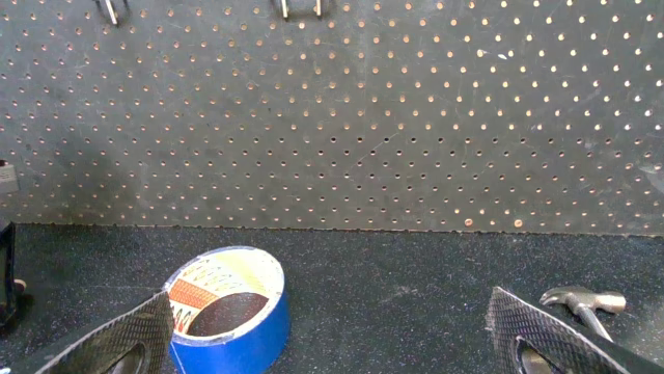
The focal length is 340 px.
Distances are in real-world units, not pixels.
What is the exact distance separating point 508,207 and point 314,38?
0.250 meters

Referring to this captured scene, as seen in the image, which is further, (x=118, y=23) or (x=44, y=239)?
(x=44, y=239)

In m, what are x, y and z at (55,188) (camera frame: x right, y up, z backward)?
(-0.311, 0.002, -0.382)

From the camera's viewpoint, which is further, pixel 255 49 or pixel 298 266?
pixel 298 266

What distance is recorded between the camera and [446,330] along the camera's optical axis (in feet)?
0.857

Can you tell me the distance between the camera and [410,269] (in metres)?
0.318

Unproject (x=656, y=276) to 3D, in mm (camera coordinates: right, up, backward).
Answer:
(289, -77, -299)

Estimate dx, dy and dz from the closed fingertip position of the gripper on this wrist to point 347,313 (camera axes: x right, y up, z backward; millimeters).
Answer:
(14, -70, -180)

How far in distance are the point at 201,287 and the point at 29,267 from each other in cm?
20.7

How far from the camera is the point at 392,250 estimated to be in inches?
13.44

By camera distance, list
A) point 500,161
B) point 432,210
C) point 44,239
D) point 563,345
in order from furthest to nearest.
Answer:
point 44,239
point 432,210
point 500,161
point 563,345

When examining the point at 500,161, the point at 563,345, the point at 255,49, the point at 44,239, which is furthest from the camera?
the point at 44,239

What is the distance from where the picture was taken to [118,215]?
39.1 centimetres

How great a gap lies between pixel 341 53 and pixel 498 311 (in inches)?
9.95

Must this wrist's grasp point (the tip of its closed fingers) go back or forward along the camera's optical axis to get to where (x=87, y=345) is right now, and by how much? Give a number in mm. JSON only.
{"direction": "back", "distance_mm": 33}

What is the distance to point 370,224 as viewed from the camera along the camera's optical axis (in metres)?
0.367

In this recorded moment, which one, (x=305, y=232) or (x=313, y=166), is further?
(x=305, y=232)

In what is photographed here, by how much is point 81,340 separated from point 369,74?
0.919 feet

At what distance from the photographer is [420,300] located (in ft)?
0.940

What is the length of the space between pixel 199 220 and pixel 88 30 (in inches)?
8.19

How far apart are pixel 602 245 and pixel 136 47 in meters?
0.484

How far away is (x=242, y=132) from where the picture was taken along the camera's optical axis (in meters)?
0.334

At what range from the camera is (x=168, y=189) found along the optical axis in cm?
37.0

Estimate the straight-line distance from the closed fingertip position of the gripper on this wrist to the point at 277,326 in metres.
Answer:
0.162

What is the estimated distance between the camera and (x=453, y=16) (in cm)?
27.2

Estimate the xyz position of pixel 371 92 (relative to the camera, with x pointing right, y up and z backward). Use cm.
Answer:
(3.8, 8.7, -30.5)

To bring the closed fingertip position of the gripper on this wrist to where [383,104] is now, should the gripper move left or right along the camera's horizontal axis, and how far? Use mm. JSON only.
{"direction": "right", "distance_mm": 48}
